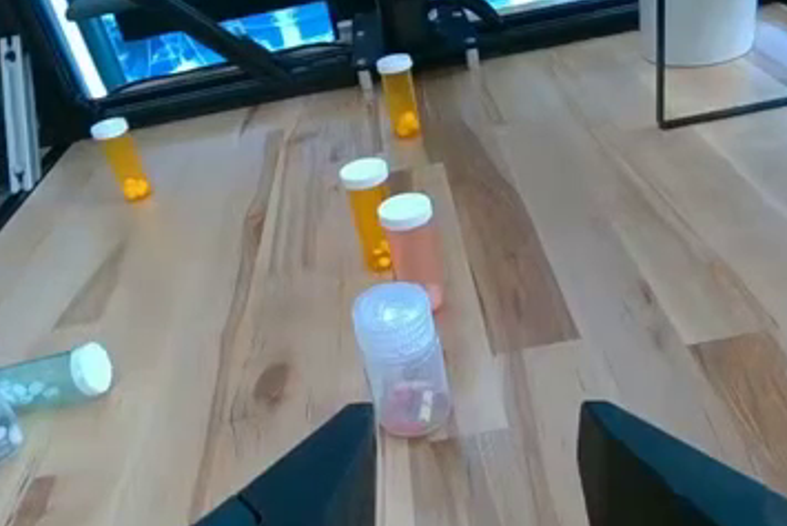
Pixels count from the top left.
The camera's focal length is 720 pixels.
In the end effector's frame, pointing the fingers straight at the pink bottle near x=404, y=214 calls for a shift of 2.0 cm left and 2.3 cm down.
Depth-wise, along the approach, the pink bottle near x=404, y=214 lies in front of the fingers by 24.4 cm.
